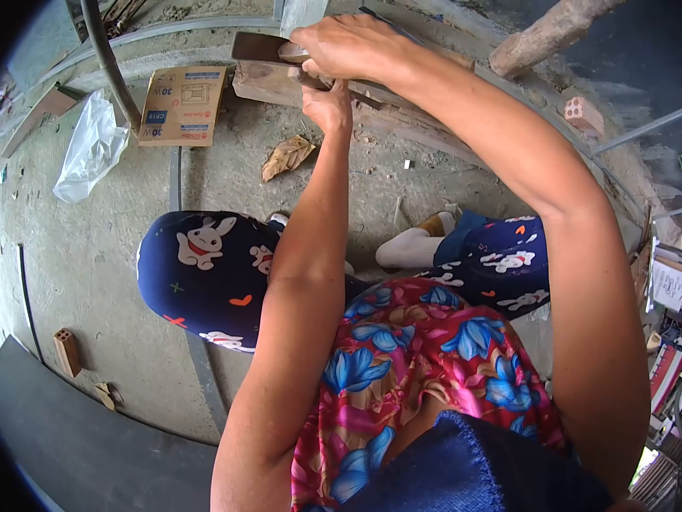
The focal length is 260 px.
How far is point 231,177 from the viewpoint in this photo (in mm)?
542

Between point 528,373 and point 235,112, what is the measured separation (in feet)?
2.198

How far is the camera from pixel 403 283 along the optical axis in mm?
365

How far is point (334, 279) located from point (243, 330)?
0.373 ft

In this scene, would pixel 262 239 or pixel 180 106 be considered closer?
pixel 262 239

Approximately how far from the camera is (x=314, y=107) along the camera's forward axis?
34.4 centimetres

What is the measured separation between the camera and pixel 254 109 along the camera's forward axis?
510 millimetres

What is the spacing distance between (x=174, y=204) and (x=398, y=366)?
549mm

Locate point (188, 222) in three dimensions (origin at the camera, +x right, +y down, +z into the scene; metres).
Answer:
(-0.143, -0.031, 0.215)

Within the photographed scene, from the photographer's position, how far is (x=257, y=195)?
1.848 feet

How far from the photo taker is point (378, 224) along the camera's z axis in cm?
62.3

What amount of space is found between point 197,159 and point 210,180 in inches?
2.57

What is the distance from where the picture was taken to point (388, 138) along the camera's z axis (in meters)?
0.575

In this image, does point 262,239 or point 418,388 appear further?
point 262,239

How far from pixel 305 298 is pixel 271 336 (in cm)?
5.0

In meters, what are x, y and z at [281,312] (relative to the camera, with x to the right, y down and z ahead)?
(-0.054, 0.052, 0.234)

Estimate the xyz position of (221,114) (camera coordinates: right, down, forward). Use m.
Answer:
(-0.280, -0.321, 0.497)

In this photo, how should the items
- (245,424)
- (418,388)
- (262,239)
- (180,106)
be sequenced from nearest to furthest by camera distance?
(245,424) → (418,388) → (262,239) → (180,106)

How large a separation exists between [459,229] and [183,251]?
0.469m

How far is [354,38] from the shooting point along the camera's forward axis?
16.4 cm

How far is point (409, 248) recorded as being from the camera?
54.1cm

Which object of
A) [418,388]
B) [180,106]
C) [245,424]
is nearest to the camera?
[245,424]
